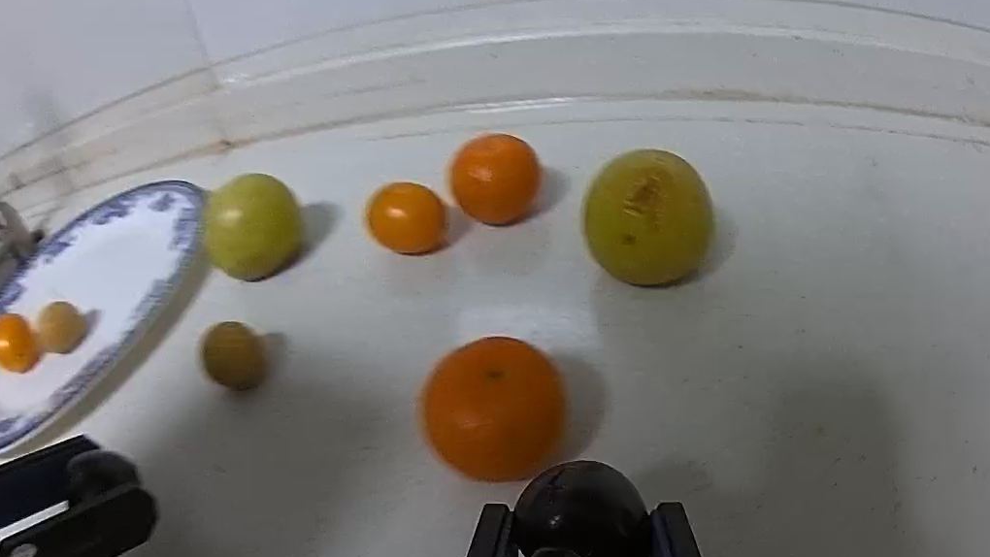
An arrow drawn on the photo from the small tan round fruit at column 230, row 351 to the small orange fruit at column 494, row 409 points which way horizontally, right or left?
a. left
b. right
b
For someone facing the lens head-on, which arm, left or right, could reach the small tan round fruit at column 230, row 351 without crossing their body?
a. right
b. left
a
